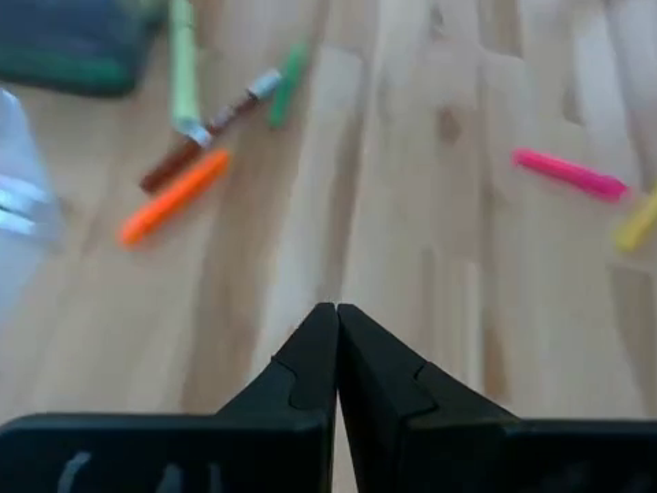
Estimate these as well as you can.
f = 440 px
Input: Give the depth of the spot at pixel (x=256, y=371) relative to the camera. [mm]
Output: 242
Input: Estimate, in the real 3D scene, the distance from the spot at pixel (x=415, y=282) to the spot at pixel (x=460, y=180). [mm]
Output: 92
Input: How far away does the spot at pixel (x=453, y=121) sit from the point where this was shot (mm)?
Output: 352
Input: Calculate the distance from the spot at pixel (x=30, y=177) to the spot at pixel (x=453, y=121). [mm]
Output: 301
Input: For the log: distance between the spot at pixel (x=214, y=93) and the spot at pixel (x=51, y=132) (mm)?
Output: 113
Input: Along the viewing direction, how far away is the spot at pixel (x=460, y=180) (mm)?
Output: 326
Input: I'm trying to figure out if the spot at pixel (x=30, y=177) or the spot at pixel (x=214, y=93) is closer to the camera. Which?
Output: spot at pixel (x=30, y=177)
